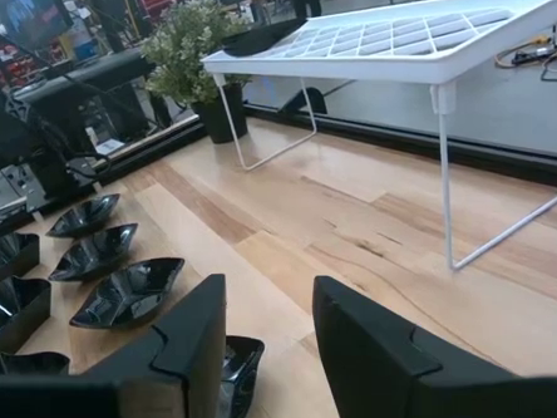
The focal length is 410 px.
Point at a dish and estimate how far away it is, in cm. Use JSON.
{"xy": [123, 301], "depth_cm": 36.0}
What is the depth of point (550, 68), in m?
2.80
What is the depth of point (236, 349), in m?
0.26
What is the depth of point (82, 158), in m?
0.75
